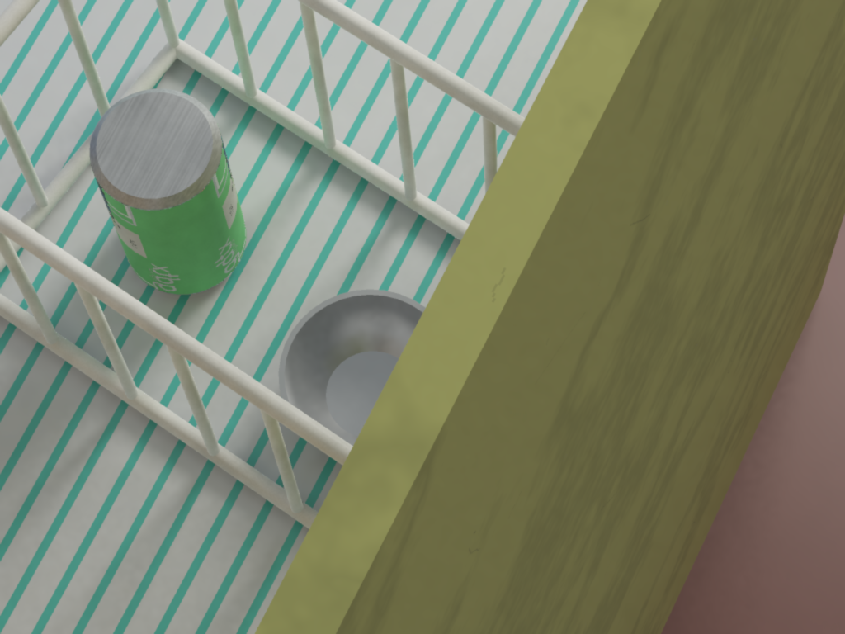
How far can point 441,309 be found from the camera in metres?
0.697

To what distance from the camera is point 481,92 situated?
1.141m

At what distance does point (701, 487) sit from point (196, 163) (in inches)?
29.87

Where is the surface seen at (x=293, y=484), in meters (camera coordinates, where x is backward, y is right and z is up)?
(-1.209, -0.064, -0.083)

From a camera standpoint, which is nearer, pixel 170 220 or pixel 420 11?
pixel 170 220

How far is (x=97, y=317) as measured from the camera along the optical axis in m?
1.167

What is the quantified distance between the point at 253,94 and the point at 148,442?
0.661 feet

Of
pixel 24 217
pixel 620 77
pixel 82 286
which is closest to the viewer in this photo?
pixel 620 77

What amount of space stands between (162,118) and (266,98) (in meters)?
0.134

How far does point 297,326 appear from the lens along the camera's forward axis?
126.0cm

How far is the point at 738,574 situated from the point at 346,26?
3.752ft

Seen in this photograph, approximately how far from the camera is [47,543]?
1.262 meters

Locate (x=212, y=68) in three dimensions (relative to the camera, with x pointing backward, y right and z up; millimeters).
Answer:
(-1345, -116, 137)

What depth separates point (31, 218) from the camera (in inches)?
51.84

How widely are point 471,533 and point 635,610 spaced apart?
3.077 ft

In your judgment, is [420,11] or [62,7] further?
[420,11]

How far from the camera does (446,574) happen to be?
31.84 inches

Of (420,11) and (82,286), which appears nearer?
(82,286)

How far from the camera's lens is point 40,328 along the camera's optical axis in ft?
4.164

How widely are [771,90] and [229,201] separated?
0.950 feet

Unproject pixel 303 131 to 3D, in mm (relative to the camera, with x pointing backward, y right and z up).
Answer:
(-1330, -65, 101)

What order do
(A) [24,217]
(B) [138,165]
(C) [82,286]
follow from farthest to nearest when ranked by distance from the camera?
(A) [24,217], (B) [138,165], (C) [82,286]

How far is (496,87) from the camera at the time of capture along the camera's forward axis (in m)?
1.346
